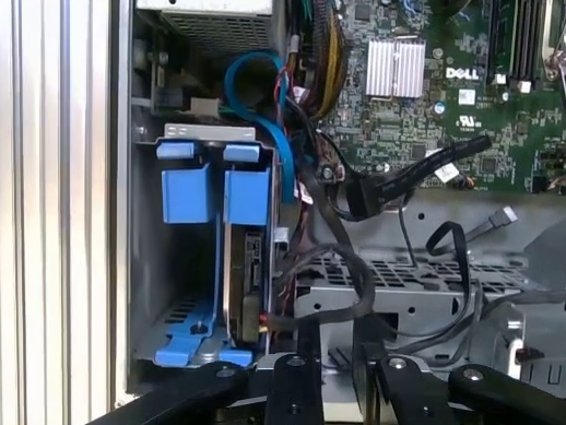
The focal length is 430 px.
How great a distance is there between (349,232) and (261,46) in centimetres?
17.1

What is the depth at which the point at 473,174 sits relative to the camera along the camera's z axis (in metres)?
0.342

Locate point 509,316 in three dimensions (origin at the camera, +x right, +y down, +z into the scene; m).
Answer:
(0.118, 0.054, 0.219)

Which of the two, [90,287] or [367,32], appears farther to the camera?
[90,287]

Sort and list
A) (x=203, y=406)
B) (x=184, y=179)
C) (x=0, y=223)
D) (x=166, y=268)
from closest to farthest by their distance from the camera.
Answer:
1. (x=203, y=406)
2. (x=184, y=179)
3. (x=166, y=268)
4. (x=0, y=223)

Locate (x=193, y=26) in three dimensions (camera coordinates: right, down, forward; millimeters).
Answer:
(-45, -93, 216)

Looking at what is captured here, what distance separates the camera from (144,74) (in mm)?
219

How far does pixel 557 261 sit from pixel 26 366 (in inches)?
17.46

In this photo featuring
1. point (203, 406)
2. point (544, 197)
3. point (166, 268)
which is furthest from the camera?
point (544, 197)

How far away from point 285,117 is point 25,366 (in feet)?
1.092

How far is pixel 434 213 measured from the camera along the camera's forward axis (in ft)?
1.176

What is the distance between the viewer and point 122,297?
20.9cm

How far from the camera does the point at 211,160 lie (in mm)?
223

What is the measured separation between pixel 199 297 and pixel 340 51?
0.194 metres

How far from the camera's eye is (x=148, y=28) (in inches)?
8.47

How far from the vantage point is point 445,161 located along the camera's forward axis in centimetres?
33.8

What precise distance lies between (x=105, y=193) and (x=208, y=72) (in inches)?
6.17

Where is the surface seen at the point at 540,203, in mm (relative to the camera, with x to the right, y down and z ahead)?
(216, -7, 350)

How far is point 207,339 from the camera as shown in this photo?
249 millimetres

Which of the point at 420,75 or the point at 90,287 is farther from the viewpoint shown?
the point at 90,287

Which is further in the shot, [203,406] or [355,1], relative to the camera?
[355,1]

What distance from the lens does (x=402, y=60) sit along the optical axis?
32.4 cm

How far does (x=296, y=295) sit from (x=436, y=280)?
0.334ft
